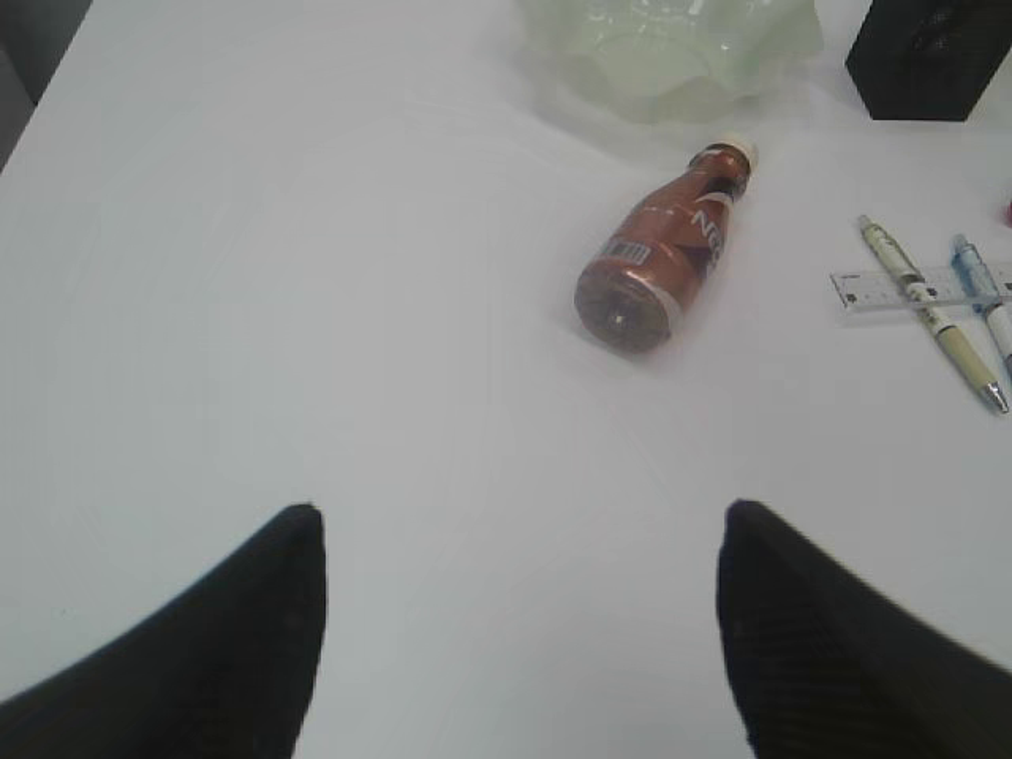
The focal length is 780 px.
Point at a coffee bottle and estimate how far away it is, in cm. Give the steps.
Location: (664, 263)
Edges: (627, 216), (711, 270)
Apparent span = √((711 − 627)² + (270 − 216)²) = 100 px
Real span ≈ 5.3 cm
Depth = focal length × real span / apparent span = 780 × 5.3 / 100 = 41.3 cm
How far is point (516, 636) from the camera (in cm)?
33.2
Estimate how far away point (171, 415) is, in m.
0.389
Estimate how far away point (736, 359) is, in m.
0.426
